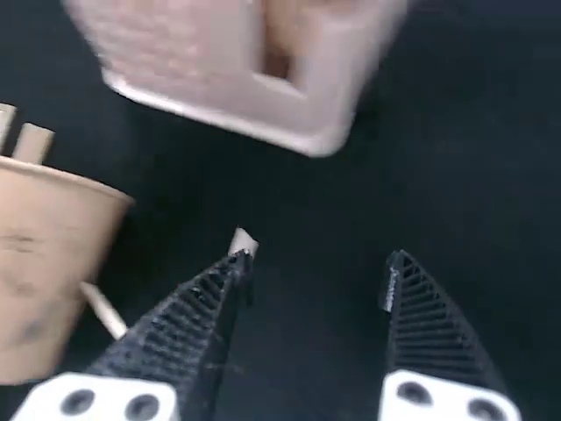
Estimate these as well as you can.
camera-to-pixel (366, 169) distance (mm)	228
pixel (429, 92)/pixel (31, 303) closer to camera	pixel (31, 303)
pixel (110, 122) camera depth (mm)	227
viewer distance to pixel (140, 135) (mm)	226
